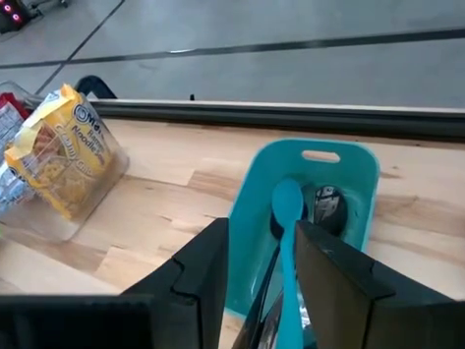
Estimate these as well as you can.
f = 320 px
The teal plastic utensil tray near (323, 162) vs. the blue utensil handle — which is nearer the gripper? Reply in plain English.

Of the two candidates, the teal plastic utensil tray and the blue utensil handle, the one nearest the TCP is the blue utensil handle.

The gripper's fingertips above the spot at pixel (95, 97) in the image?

No.

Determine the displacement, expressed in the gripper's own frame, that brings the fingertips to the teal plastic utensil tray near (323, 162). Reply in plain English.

Measured from the fingertips in the gripper's own frame, the teal plastic utensil tray near (323, 162) lies 71 mm to the right, 32 mm down and 180 mm forward.

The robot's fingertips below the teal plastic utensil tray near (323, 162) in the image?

Yes.

